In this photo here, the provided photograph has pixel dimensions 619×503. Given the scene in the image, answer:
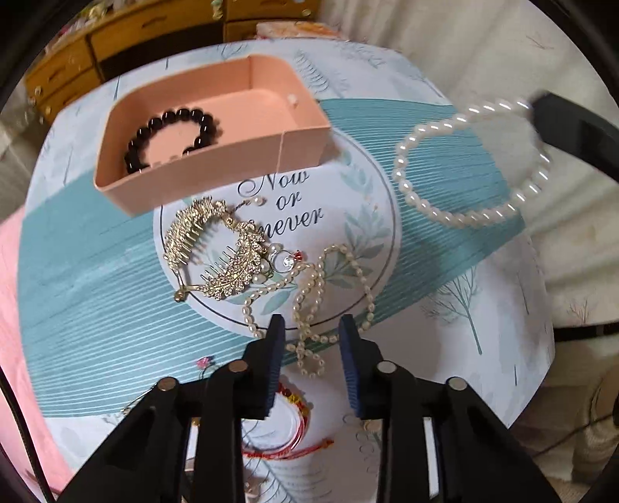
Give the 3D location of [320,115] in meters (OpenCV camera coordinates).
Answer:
(0.009, -0.108, 0.151)

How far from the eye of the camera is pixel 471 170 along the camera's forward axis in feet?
0.80

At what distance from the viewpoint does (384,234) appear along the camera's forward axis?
0.621ft

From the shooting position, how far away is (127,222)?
0.15 meters

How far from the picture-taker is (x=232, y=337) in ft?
0.49

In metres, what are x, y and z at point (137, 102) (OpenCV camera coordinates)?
(-0.169, -0.159, 0.149)

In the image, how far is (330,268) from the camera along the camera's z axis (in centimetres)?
17.3

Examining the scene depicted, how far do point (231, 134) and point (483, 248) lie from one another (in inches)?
11.12

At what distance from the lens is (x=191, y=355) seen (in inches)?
5.49

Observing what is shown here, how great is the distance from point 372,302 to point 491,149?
1.371ft

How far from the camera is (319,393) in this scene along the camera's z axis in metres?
0.15

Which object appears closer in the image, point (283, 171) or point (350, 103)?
point (283, 171)

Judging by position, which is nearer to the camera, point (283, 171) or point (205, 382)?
point (205, 382)

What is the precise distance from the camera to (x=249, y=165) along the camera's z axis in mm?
163

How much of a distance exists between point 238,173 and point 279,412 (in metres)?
0.18

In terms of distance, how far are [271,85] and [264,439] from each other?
1.052 feet

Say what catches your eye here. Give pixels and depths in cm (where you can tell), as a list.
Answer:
- red string bracelet [300,433]
- pink tray [301,150]: 16.7 cm
- tangled pearl necklace [310,305]
- black bead bracelet [170,137]
